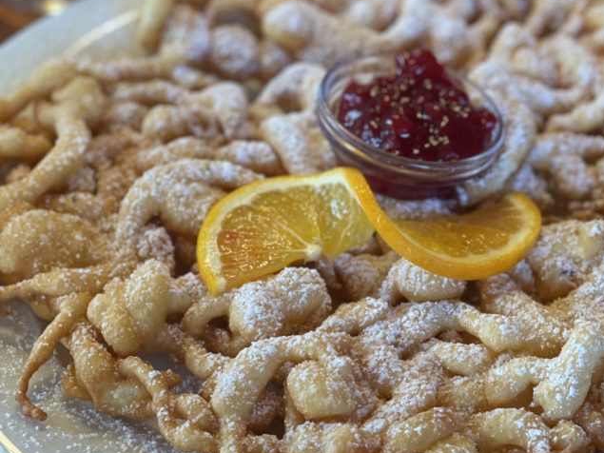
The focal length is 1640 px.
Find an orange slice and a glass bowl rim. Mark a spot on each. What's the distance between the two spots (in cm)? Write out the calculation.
Orange slice: pixel (347, 225), depth ≈ 53.7 cm
Glass bowl rim: pixel (396, 160), depth ≈ 54.6 cm
Offset across the image ≈ 2.7 cm
Depth offset = 54.6 - 53.7 = 0.9 cm
Distance = √(offset across the image² + depth offset²) = √(2.7² + 0.9²) = 2.8 cm
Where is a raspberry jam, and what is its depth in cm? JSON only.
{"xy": [417, 111], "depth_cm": 56.0}
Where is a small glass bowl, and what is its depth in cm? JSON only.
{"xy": [391, 164], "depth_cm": 54.7}
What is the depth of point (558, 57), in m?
0.63
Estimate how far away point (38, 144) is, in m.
0.57
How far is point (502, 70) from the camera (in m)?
0.61
